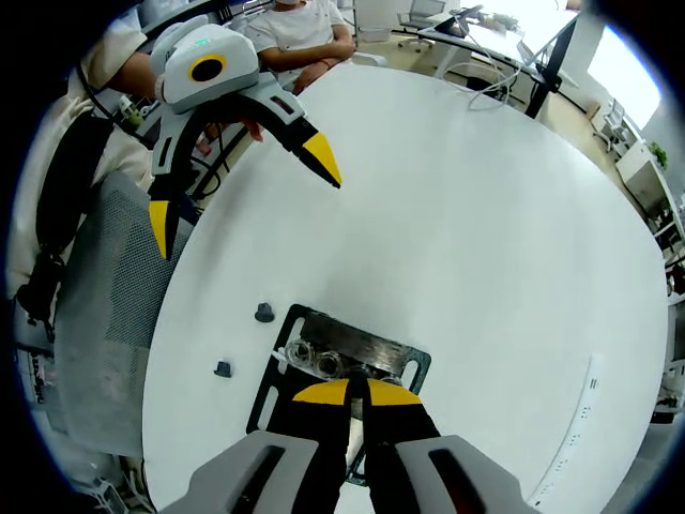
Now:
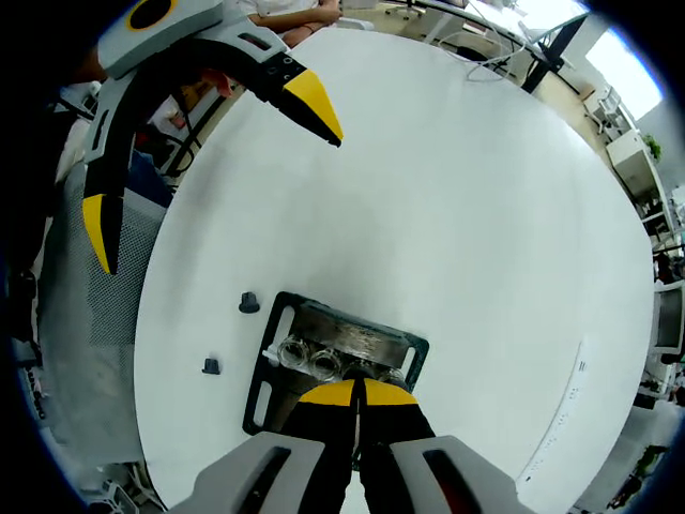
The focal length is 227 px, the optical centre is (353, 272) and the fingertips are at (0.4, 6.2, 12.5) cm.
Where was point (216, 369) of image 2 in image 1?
[227, 372]
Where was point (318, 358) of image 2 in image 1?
[322, 358]
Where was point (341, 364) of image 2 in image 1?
[343, 366]
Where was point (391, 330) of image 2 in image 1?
[394, 342]
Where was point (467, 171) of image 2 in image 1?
[469, 196]
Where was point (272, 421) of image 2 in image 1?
[275, 423]
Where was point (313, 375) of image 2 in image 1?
[316, 376]
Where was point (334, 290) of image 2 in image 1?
[342, 304]
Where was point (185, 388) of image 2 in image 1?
[195, 389]
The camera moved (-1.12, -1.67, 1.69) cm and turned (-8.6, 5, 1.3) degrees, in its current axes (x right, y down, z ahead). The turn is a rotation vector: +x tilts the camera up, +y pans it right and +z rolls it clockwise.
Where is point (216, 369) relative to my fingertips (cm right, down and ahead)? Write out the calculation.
In image 1: (227, 372)
Lens distortion: significant, but it mostly cancels in the depth
Without the rotation = (227, 372) rotated by (8.6, -5, -1.3) degrees = (210, 341)
Disparity in y = 341 - 369 = -28 px
Pixels from centre = 341 - 272 = 69 px
Depth = (focal length × move down - pixels from centre × move ahead) / disparity = (227 × (-1.67) - 69 × 1.69) / (-28) = (-379.09 - 116.61) / (-28) = -495.7 / (-28) = 17.7 cm
Right of the camera ≈ -13.3 cm
Down from the camera ≈ 9.4 cm
From the fingertips = (right, down, depth) - fingertips = (-13.3, 9.4, 17.7) - (0.4, 6.2, 12.5) = (-13.7, 3.2, 5.2) cm
Would the fingertips close on that exact spot? no
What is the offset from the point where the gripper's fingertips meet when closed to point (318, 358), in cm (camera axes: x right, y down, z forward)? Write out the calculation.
In image 1: (322, 358)
Lens distortion: small
Without the rotation = (322, 358) rotated by (8.6, -5, -1.3) degrees = (305, 323)
Disparity in y = 323 - 358 = -35 px
Pixels from centre = 323 - 272 = 51 px
Depth = (focal length × move down - pixels from centre × move ahead) / disparity = (227 × (-1.67) - 51 × 1.69) / (-35) = (-379.09 - 86.19) / (-35) = -465.28 / (-35) = 13.3 cm
Right of the camera ≈ -2.2 cm
Down from the camera ≈ 5.3 cm
From the fingertips = (right, down, depth) - fingertips = (-2.2, 5.3, 13.3) - (0.4, 6.2, 12.5) = (-2.6, -0.9, 0.8) cm
Would the fingertips close on that exact spot? maybe
